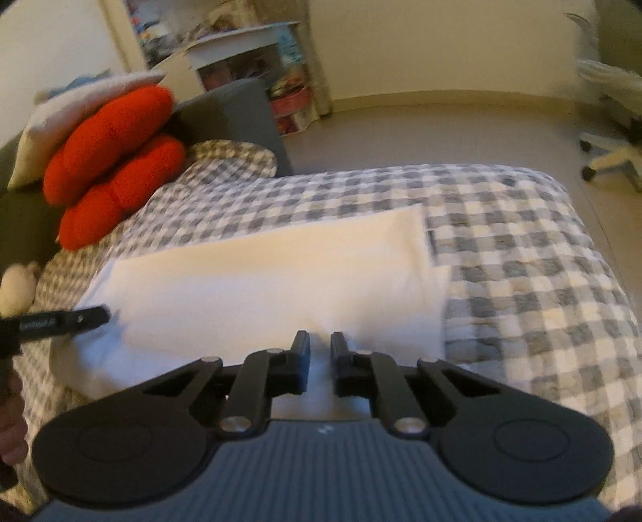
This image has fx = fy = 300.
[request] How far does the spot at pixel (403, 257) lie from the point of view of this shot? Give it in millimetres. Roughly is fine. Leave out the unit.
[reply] 197
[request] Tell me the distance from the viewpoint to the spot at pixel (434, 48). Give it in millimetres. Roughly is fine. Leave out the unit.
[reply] 1440
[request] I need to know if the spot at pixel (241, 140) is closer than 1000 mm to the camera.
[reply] yes
